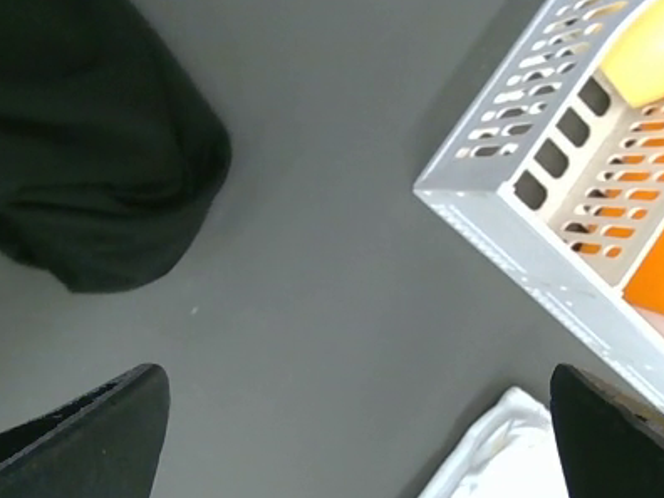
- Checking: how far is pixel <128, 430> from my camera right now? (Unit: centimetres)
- 12.4 cm
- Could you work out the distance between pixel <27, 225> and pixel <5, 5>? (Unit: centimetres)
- 7.6 cm
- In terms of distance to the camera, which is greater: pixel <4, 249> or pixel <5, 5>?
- pixel <4, 249>
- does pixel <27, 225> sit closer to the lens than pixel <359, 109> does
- yep
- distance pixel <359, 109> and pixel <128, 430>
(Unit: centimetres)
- 25.4 cm
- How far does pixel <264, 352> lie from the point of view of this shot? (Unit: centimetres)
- 34.6 cm
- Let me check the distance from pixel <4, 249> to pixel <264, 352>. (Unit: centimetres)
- 13.1 cm
